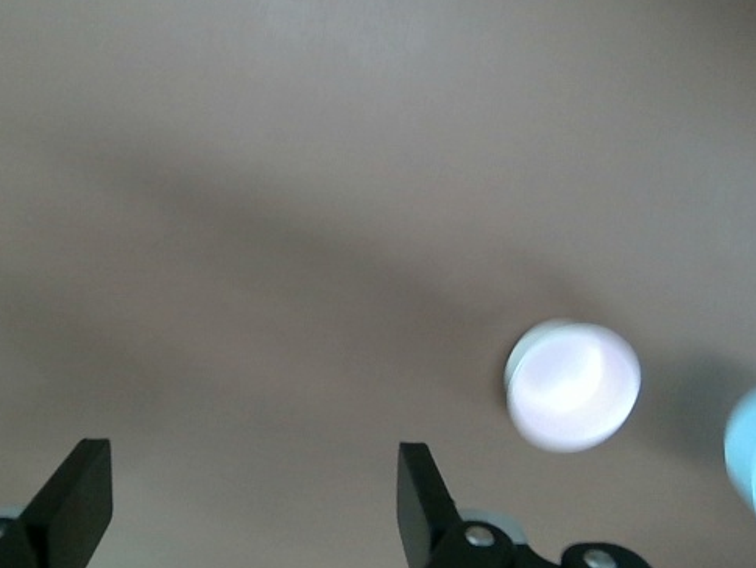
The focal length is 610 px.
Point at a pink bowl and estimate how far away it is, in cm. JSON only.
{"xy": [572, 384], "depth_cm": 60.4}
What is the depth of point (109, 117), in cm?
54.6
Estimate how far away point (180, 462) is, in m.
0.637
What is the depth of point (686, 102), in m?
0.542
